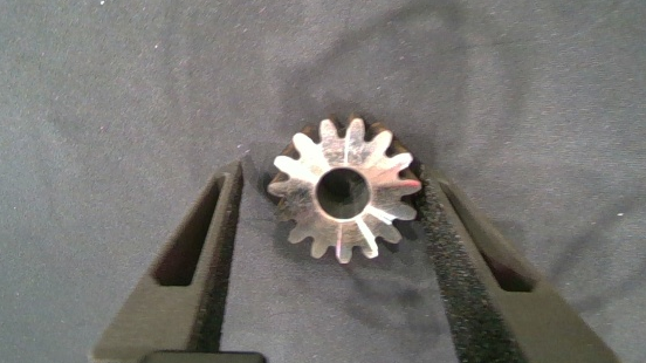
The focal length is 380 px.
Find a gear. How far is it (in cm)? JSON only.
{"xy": [339, 187], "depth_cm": 12.4}
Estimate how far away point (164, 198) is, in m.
0.14
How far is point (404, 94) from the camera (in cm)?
12.1
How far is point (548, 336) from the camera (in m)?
0.07
